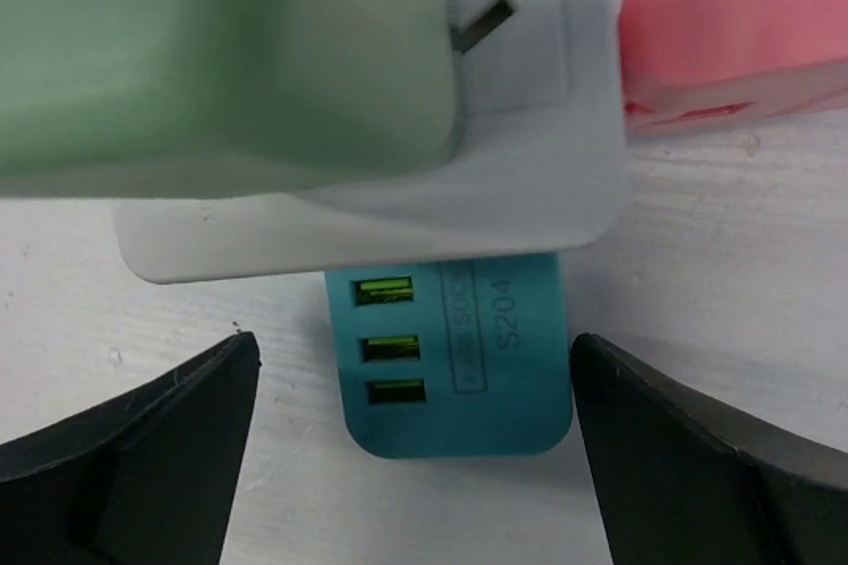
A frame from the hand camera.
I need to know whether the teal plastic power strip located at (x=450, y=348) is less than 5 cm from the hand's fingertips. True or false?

True

